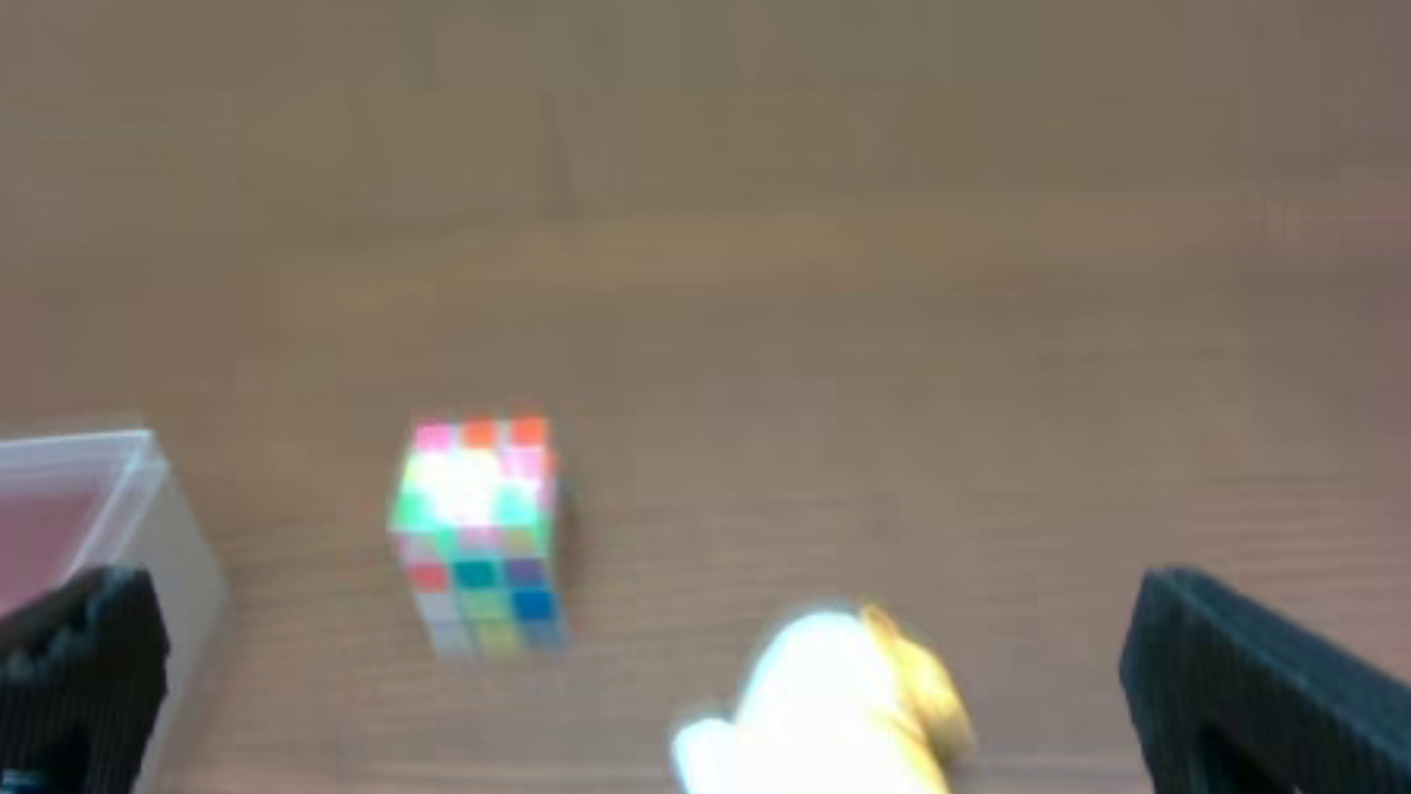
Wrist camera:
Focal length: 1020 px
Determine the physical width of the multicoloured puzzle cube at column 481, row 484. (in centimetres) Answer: 5.8 centimetres
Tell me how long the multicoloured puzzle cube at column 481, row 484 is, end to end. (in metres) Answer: 0.089 metres
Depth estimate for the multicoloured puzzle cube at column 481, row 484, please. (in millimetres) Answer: 389 millimetres
